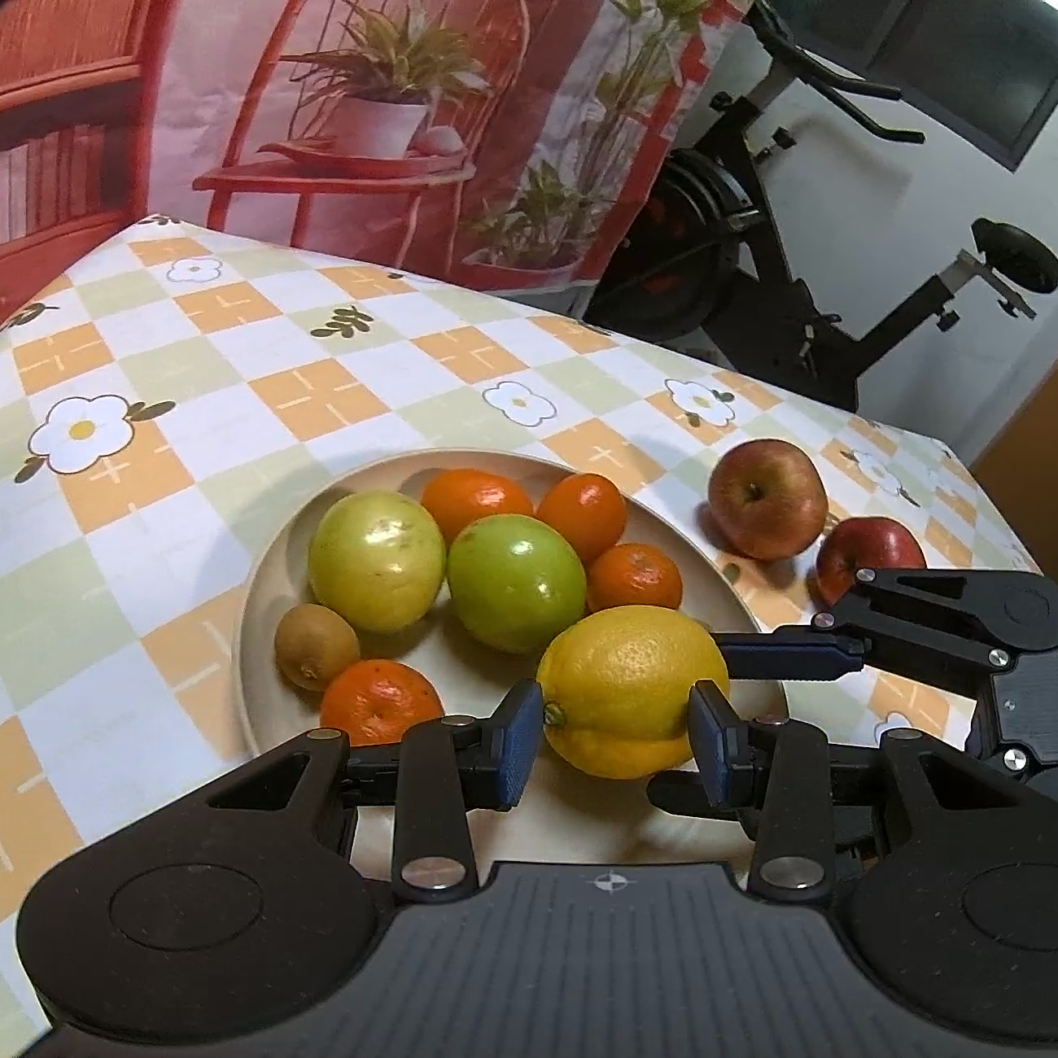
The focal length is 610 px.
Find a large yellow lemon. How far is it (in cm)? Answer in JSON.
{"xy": [635, 690], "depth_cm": 15.2}
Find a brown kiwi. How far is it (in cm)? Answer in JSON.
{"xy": [317, 648], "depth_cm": 15.8}
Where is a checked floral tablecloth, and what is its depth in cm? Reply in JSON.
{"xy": [218, 359], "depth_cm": 25.4}
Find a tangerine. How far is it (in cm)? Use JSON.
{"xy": [381, 702], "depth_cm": 14.9}
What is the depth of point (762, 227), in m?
1.164
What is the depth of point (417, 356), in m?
0.326
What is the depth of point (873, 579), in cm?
20.8
